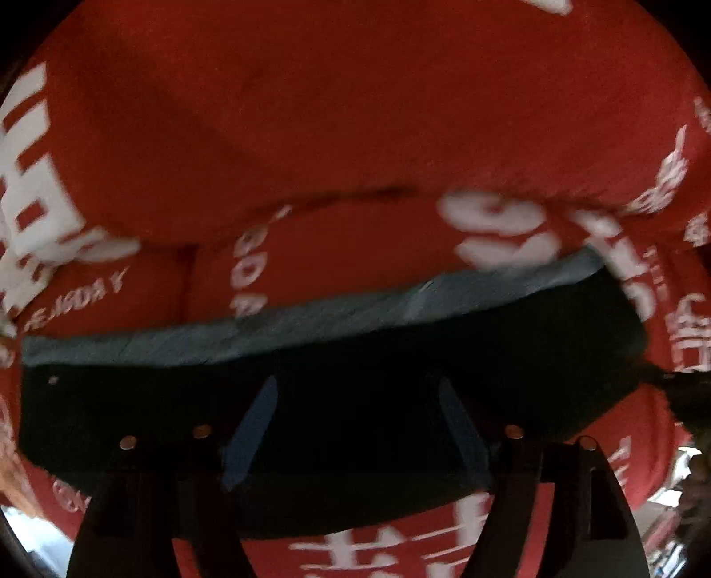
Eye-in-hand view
Give a pixel on a red bed cover, and its distance along the optical axis in millimeters.
=> 311,111, 133 mm
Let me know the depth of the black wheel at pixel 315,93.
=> I can't find the black wheel in this picture.
